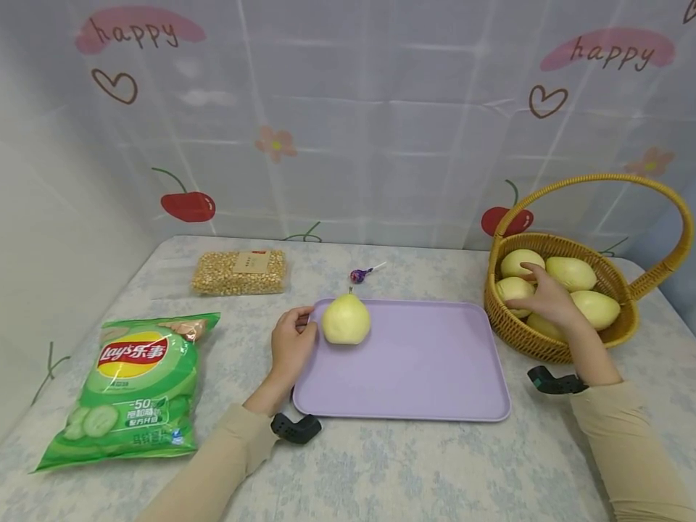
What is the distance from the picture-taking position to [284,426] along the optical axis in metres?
0.43

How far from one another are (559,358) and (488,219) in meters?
0.30

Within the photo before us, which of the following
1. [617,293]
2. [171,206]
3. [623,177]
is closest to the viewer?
[623,177]

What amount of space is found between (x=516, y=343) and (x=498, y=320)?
4.5 centimetres

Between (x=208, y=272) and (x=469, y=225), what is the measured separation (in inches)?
19.53

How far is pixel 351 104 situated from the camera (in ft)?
1.70

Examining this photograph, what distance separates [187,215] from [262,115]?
11.68 inches

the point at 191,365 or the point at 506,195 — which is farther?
the point at 506,195

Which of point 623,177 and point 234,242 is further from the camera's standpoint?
point 234,242

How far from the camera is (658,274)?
0.47m

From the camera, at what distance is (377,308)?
61.2cm

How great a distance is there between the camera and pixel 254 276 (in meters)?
0.62

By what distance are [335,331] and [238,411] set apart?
0.17 metres

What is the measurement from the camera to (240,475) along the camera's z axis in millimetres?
400

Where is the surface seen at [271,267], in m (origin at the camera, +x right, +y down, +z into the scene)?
(-0.137, 0.012, 0.639)

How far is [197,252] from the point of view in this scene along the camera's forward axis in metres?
0.72

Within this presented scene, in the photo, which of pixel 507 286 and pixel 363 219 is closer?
pixel 507 286

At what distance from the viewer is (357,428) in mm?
459

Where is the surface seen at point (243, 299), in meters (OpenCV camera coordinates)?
(-0.185, 0.077, 0.634)

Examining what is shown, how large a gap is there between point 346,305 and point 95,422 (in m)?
0.33

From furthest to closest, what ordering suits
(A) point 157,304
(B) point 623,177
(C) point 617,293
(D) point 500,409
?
(A) point 157,304, (C) point 617,293, (D) point 500,409, (B) point 623,177

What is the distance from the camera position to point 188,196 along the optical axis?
27.11 inches

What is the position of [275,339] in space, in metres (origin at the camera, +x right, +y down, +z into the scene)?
(-0.105, 0.128, 0.518)
